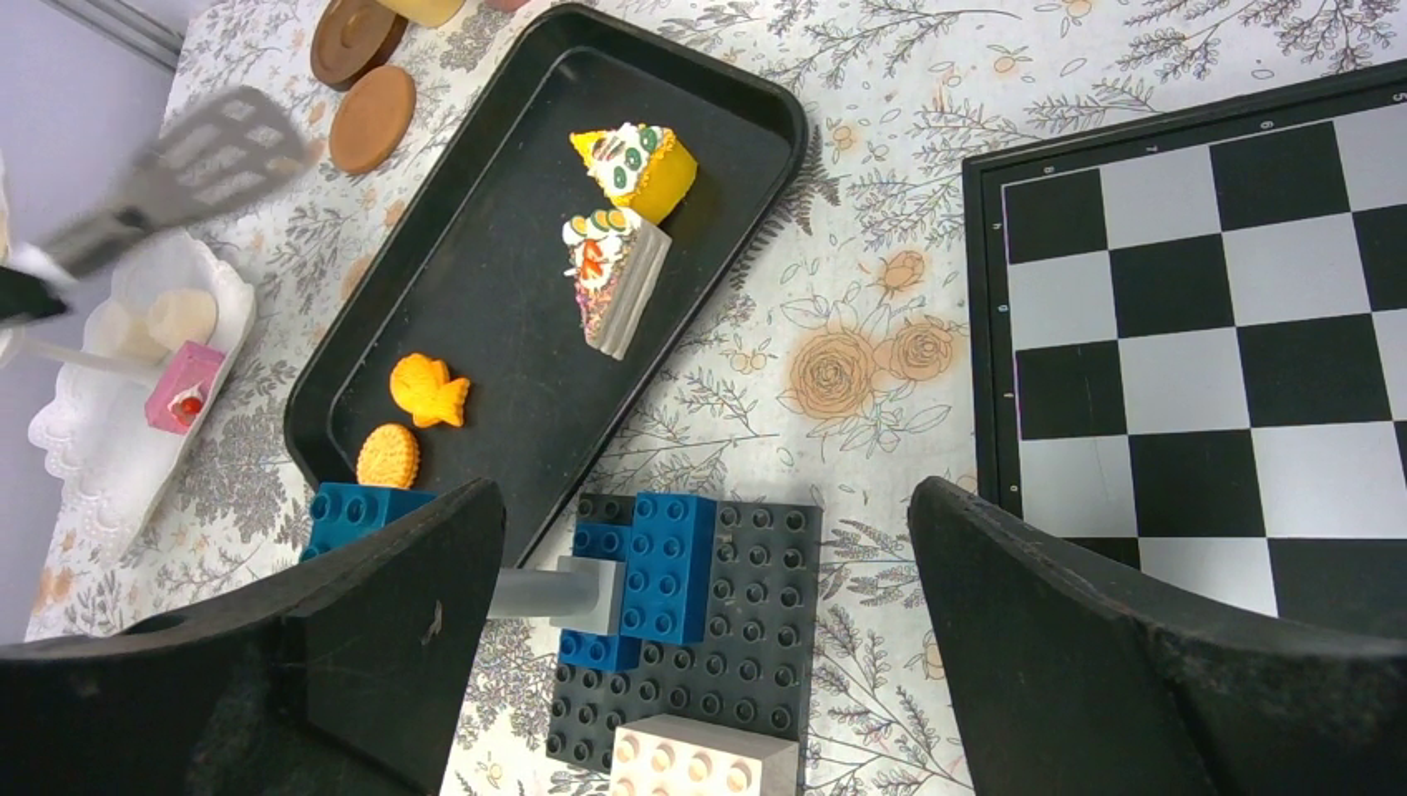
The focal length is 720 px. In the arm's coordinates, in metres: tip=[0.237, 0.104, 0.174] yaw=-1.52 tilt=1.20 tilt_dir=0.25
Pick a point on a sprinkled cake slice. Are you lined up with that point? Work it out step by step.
Sprinkled cake slice: at (618, 244)
Going straight down, the gripper lands at: (906, 548)
Gap right in the picture ≈ -0.124 m
Gap up in the picture ≈ 0.154 m
Picture right, in the arm's axes = (cos(yaw), sin(yaw)) = (cos(-1.52), sin(-1.52)) = (0.051, -0.999)
Picture up, in the arm's axes = (-sin(yaw), cos(yaw)) = (0.999, 0.051)
Move = gap right × picture right + gap up × picture up = -0.124 × (0.051, -0.999) + 0.154 × (0.999, 0.051) = (0.148, 0.132) m
New position = tip + move = (0.237, 0.104) + (0.148, 0.132) = (0.385, 0.236) m
Distance to move = √(0.148² + 0.132²) = 0.198 m
Lined up (within 0.02 m)? 0.198 ≥ 0.02, so no
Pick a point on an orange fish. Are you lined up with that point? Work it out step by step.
Orange fish: at (432, 397)
Going straight down, the gripper lands at: (906, 548)
Gap right in the picture ≈ -0.268 m
Gap up in the picture ≈ 0.099 m
Picture right, in the arm's axes = (cos(yaw), sin(yaw)) = (cos(-1.52), sin(-1.52)) = (0.051, -0.999)
Picture up, in the arm's axes = (-sin(yaw), cos(yaw)) = (0.999, 0.051)
Move = gap right × picture right + gap up × picture up = -0.268 × (0.051, -0.999) + 0.099 × (0.999, 0.051) = (0.085, 0.273) m
New position = tip + move = (0.237, 0.104) + (0.085, 0.273) = (0.322, 0.377) m
Distance to move = √(0.085² + 0.273²) = 0.286 m
Lined up (within 0.02 m)? 0.286 ≥ 0.02, so no
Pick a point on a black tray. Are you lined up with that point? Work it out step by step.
Black tray: at (462, 299)
Going straight down, the gripper lands at: (906, 548)
Gap right in the picture ≈ -0.268 m
Gap up in the picture ≈ 0.168 m
Picture right, in the arm's axes = (cos(yaw), sin(yaw)) = (cos(-1.52), sin(-1.52)) = (0.051, -0.999)
Picture up, in the arm's axes = (-sin(yaw), cos(yaw)) = (0.999, 0.051)
Move = gap right × picture right + gap up × picture up = -0.268 × (0.051, -0.999) + 0.168 × (0.999, 0.051) = (0.154, 0.276) m
New position = tip + move = (0.237, 0.104) + (0.154, 0.276) = (0.391, 0.380) m
Distance to move = √(0.154² + 0.276²) = 0.316 m
Lined up (within 0.02 m)? 0.316 ≥ 0.02, so no
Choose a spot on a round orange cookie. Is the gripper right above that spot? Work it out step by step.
Round orange cookie: at (389, 460)
Going straight down, the gripper lands at: (906, 548)
Gap right in the picture ≈ -0.304 m
Gap up in the picture ≈ 0.065 m
Picture right, in the arm's axes = (cos(yaw), sin(yaw)) = (cos(-1.52), sin(-1.52)) = (0.051, -0.999)
Picture up, in the arm's axes = (-sin(yaw), cos(yaw)) = (0.999, 0.051)
Move = gap right × picture right + gap up × picture up = -0.304 × (0.051, -0.999) + 0.065 × (0.999, 0.051) = (0.049, 0.307) m
New position = tip + move = (0.237, 0.104) + (0.049, 0.307) = (0.286, 0.411) m
Distance to move = √(0.049² + 0.307²) = 0.311 m
Lined up (within 0.02 m)? 0.311 ≥ 0.02, so no
